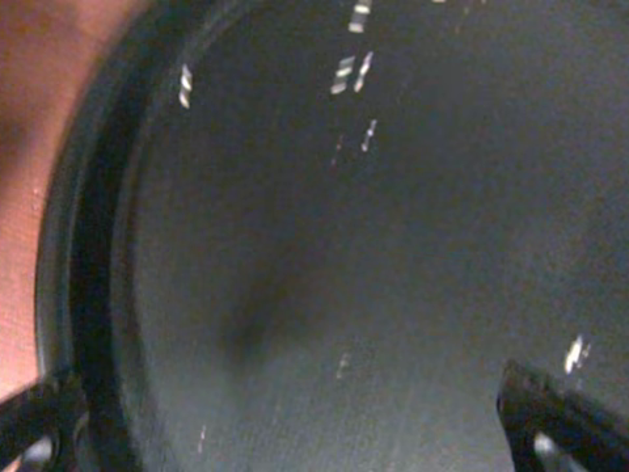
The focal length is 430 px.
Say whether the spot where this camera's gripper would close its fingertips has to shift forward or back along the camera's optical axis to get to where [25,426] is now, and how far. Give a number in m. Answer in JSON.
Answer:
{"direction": "back", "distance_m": 0.023}

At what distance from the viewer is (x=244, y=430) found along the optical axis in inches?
5.35

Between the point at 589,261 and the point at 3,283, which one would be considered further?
the point at 589,261

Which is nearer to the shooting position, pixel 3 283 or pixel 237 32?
pixel 3 283

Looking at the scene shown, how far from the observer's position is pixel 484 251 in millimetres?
170

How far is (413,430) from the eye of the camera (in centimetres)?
14.6

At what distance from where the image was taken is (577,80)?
0.203 meters

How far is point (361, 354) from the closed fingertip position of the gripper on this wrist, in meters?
0.059

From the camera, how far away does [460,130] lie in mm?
182

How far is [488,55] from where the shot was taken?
0.196 m

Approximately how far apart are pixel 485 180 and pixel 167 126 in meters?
0.129

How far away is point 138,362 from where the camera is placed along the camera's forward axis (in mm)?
135

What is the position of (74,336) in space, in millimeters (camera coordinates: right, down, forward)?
(-72, 30, 124)

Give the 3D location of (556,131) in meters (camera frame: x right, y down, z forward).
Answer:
(0.107, -0.046, 0.192)

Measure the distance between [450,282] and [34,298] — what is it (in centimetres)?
14.2

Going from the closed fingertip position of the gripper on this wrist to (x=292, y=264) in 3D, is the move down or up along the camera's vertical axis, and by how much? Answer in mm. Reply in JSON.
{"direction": "up", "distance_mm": 24}

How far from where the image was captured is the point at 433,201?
17.1cm

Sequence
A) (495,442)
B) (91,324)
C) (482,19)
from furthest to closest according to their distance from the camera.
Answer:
(482,19) > (495,442) > (91,324)

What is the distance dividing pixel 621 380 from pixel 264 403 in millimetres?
137

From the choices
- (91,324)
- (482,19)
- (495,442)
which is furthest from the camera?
(482,19)

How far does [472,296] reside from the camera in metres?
0.164

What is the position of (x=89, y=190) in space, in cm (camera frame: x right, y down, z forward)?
(-7.2, -1.4, 13.2)

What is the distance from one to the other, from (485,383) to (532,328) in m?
0.030

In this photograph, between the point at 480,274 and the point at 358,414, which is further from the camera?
the point at 480,274

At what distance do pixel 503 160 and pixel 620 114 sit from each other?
70 mm

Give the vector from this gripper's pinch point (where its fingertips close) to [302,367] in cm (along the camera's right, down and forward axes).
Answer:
(0.1, 1.1, 5.0)
